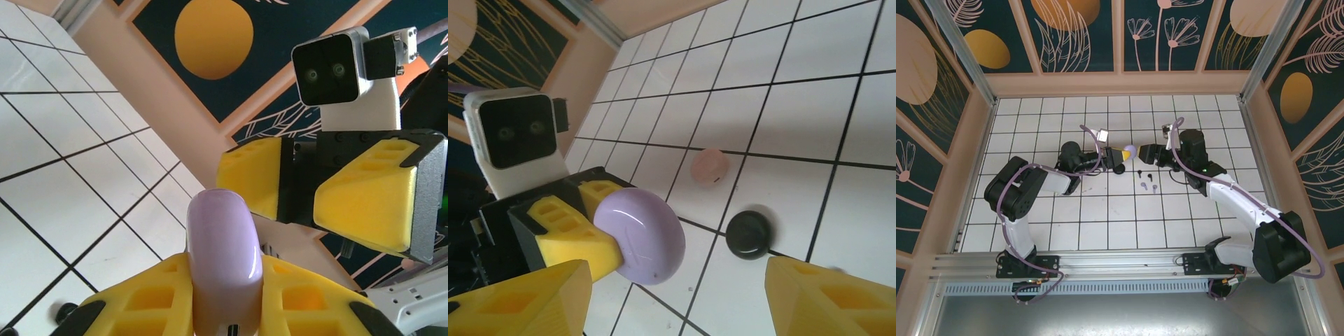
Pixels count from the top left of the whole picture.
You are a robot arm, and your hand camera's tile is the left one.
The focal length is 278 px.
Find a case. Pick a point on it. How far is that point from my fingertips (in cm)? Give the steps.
Where the fingertips would meet: at (226, 270), depth ≈ 9.4 cm
Case: at (224, 255), depth ≈ 7.0 cm
Forward = object depth − fingertip depth = 7.0 − 9.4 = -2.4 cm
Right of the fingertips ≈ -0.1 cm
Down from the fingertips ≈ -1.2 cm
Distance = √(forward² + right² + down²) = √((-2.4)² + (-0.1)² + (-1.2)²) = 2.7 cm
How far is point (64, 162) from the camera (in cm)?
33.0
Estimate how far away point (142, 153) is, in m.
0.501
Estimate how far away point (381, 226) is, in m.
0.106
